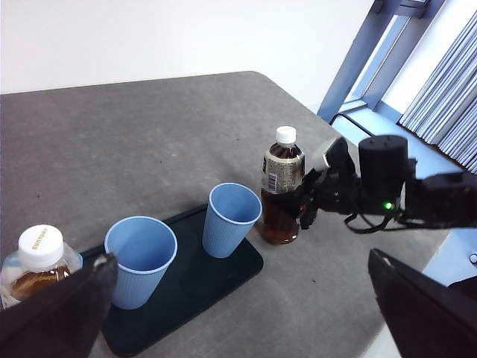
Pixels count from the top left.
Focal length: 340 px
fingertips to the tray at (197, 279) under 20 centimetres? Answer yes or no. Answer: No.
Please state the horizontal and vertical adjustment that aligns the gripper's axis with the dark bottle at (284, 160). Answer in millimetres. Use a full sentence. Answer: Move the gripper 61 millimetres to the right and 85 millimetres down.
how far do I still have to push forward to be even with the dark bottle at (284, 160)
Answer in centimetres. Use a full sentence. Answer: Ignoring sideways offset, the dark bottle at (284, 160) is ahead of the fingertips along the gripper's axis by 39.6 centimetres.
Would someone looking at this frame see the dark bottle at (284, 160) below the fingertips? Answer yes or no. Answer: No.
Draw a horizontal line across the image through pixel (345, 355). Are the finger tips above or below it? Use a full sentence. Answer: The finger tips appear above pixel (345, 355) in the image.
